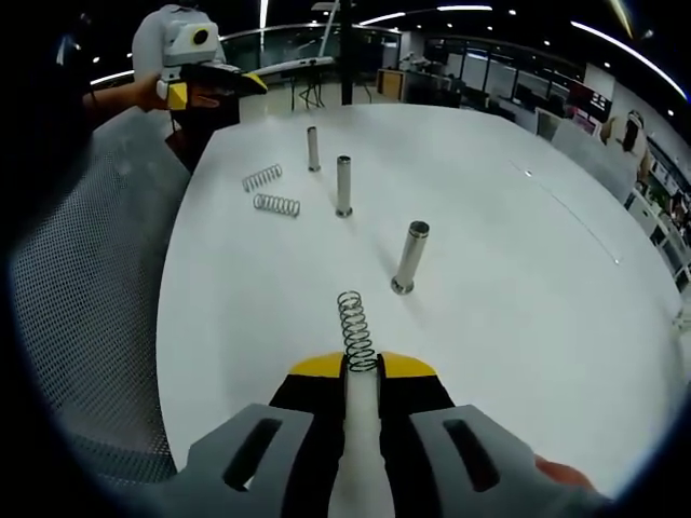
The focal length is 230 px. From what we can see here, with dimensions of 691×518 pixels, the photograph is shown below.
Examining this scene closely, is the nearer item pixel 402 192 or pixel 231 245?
pixel 231 245

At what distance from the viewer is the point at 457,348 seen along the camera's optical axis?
5.10 inches

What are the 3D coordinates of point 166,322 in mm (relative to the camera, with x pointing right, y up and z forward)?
(-151, -53, 132)

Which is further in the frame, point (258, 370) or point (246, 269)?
point (246, 269)

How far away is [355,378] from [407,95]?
4565 millimetres

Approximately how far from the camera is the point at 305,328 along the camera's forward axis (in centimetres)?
13.9

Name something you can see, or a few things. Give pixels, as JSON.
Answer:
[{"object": "thin grey wire coil spring", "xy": [355, 328]}]

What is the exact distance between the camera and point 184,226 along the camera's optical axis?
0.210 m

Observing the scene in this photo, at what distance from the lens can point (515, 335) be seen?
0.132 meters

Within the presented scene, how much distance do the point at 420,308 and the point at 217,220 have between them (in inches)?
8.55

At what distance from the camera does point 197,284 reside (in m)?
0.158

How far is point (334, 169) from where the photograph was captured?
28.2cm

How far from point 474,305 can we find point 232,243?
0.211 meters

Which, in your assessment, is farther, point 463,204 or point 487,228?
point 463,204

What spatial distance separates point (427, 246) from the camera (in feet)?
0.625

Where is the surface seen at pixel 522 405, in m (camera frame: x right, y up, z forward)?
(0.109, -0.098, 0.095)

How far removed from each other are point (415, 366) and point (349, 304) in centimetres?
7.1

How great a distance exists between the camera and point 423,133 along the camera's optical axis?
412 mm
